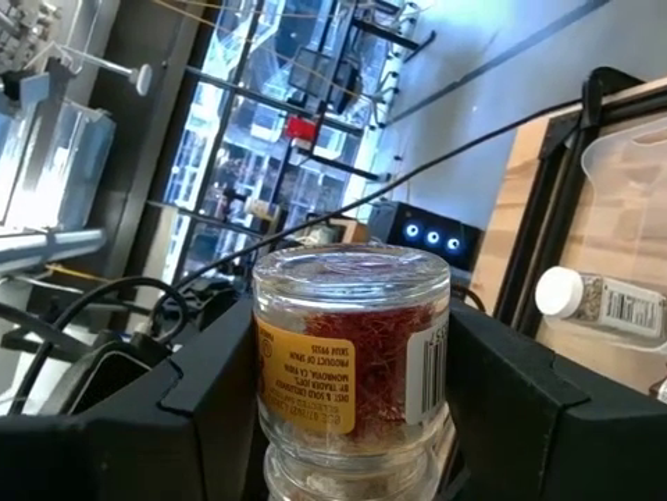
Along the camera's viewing axis, the spice jar near x=619, y=308 is 39.7 centimeters out.
The left/right gap between the gripper fingers and the spice jar near x=619, y=308 measures 26.0 centimeters to the right.
